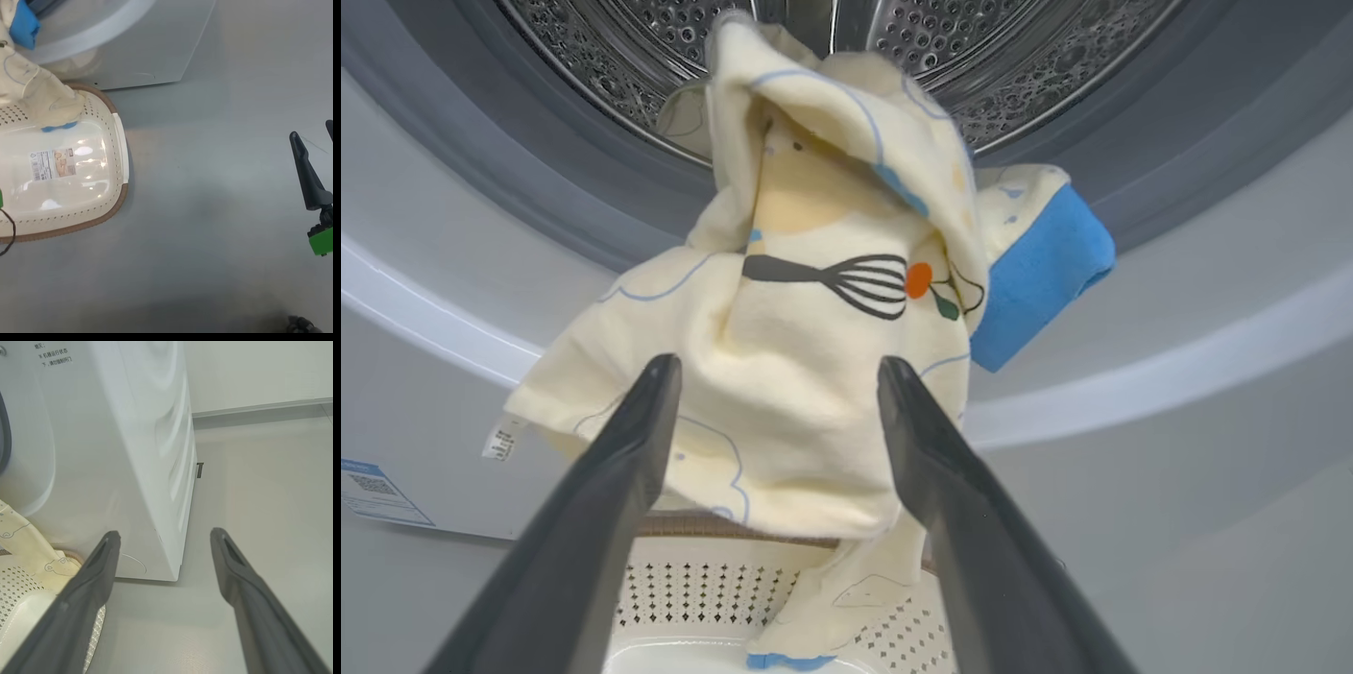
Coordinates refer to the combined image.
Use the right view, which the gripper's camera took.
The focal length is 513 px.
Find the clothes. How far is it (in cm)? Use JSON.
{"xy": [801, 383], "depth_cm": 14.7}
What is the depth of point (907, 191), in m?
0.138
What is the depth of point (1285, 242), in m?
0.177
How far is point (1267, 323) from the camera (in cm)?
19.3
